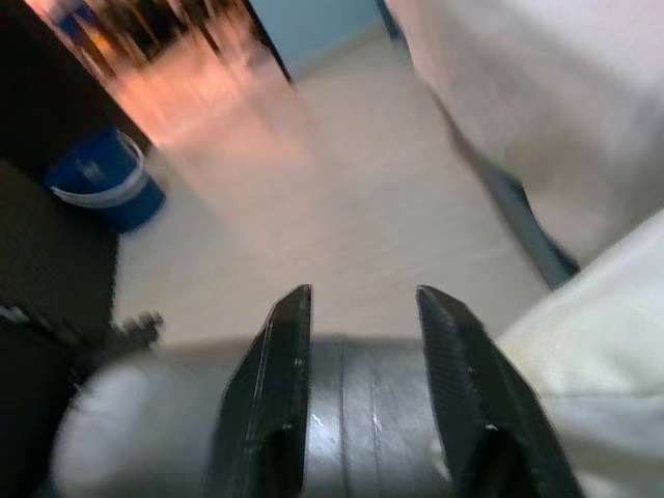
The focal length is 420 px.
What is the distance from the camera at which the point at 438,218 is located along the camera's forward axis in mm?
902

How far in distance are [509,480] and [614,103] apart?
10.79 inches

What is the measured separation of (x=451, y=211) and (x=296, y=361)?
2.866 ft

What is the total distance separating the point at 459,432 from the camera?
77 mm

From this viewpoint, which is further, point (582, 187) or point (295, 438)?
point (582, 187)

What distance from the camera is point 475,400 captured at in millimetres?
72

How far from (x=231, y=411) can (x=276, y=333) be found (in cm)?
1.8

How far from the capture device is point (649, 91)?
242mm

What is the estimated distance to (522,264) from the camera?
2.627 ft

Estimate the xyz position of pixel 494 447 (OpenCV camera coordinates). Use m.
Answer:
(0.027, 0.034, 0.069)

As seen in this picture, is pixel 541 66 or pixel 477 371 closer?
pixel 477 371

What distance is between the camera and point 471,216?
2.885 ft

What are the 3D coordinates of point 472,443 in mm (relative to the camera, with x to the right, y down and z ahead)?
(25, 34, 71)

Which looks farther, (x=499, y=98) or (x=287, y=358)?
(x=499, y=98)

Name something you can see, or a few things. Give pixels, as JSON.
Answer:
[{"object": "blue bucket", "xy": [104, 183]}]

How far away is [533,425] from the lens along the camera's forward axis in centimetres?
7.0

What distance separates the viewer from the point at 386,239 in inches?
36.00

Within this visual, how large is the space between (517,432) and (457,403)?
1.3 centimetres
